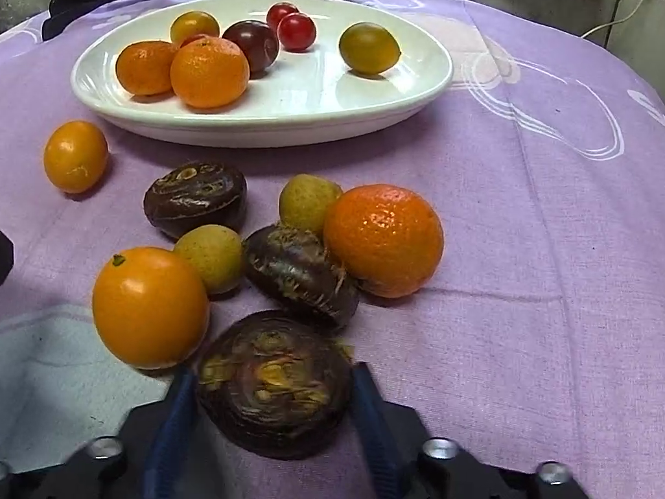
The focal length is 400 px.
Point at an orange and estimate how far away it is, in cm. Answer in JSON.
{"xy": [385, 232], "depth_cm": 12.4}
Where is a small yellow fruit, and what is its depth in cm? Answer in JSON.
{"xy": [212, 249], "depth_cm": 13.4}
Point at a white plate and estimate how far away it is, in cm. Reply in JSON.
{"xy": [310, 98], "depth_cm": 22.5}
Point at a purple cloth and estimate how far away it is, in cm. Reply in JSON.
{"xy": [594, 323], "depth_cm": 13.1}
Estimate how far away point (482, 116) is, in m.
0.222
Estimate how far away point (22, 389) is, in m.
0.123
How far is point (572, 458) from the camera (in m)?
0.100
